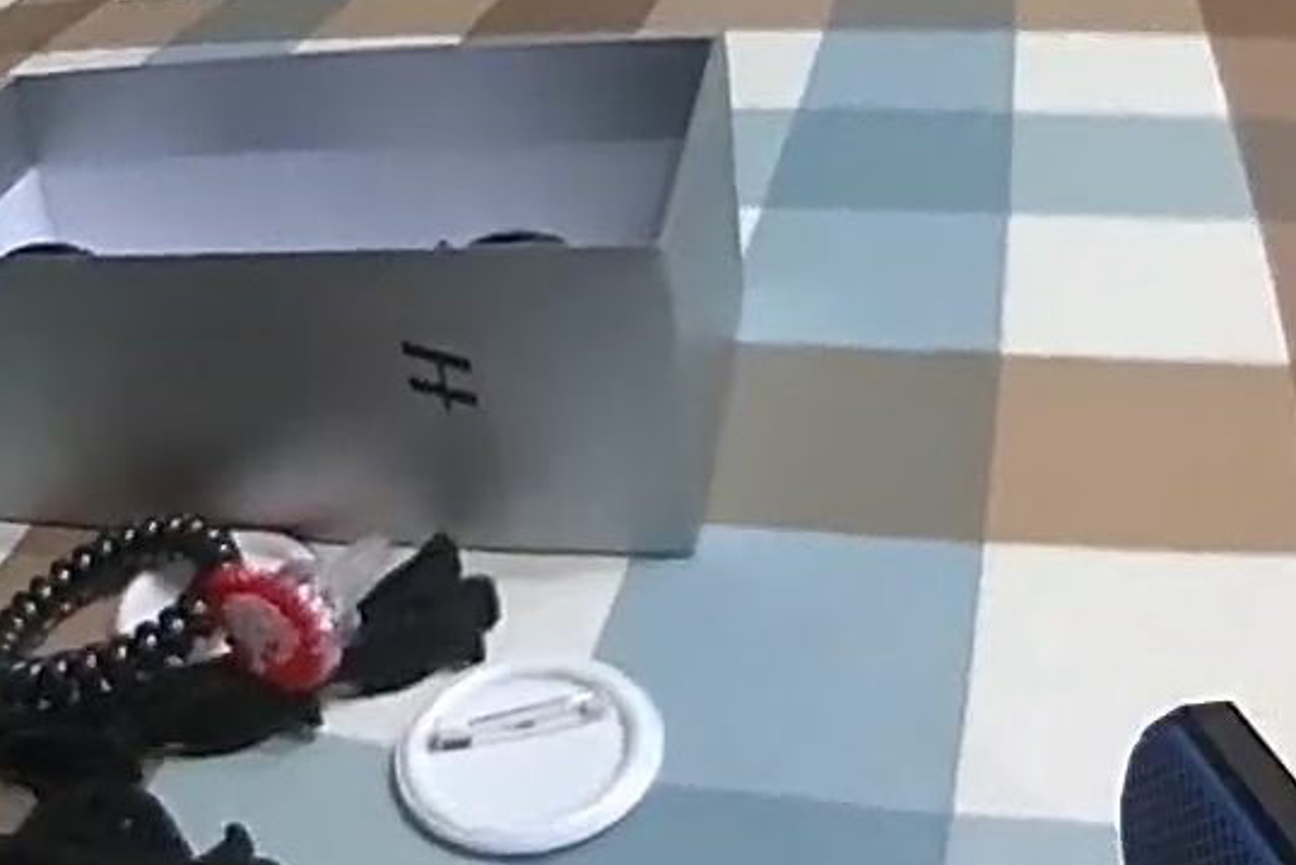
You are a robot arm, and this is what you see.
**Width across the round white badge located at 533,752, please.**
I'd say 1.7 inches.

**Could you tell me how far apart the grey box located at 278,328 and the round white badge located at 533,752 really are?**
Looks like 3.4 inches.

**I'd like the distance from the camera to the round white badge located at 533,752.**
I'd estimate 8.9 inches.

